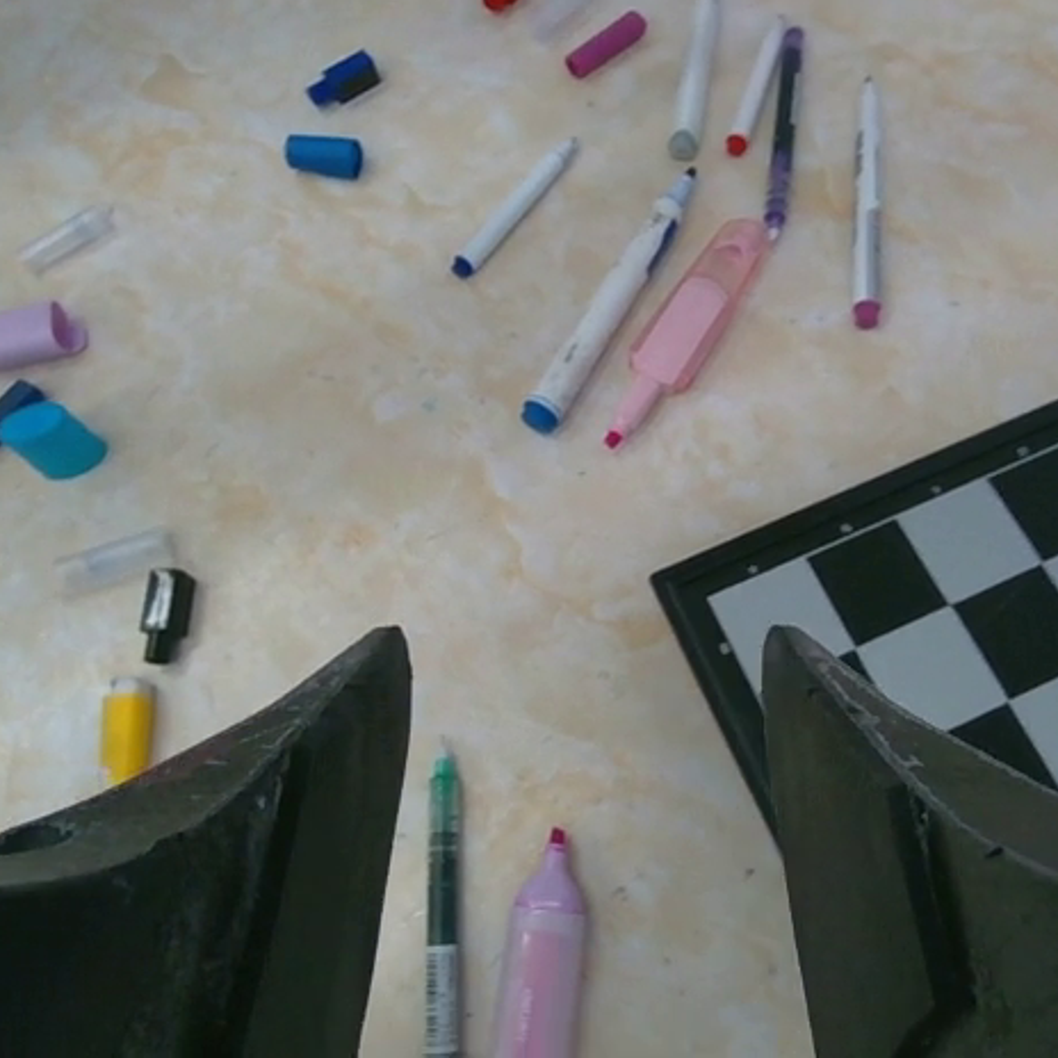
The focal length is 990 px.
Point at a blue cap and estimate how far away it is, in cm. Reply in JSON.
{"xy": [39, 429], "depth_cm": 35.7}
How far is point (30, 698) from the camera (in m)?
0.347
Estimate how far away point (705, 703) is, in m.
0.320
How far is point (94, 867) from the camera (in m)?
0.064
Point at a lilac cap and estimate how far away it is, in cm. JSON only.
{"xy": [19, 338], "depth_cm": 38.9}
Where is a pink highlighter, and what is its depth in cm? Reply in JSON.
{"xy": [696, 315], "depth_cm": 38.5}
